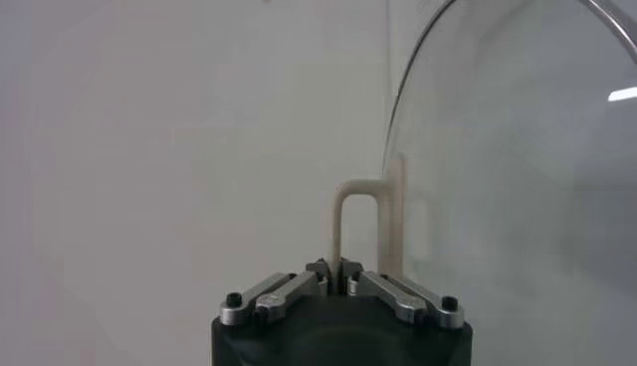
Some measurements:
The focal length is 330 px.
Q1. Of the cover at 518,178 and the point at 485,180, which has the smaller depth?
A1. the cover at 518,178

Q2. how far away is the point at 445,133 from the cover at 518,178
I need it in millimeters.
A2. roughly 129 millimeters

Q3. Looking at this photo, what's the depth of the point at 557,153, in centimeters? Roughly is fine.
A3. roughly 21 centimeters

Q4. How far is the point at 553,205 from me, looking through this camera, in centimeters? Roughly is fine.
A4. roughly 21 centimeters

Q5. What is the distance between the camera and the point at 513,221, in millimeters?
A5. roughly 256 millimeters

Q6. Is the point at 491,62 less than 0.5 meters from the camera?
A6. yep

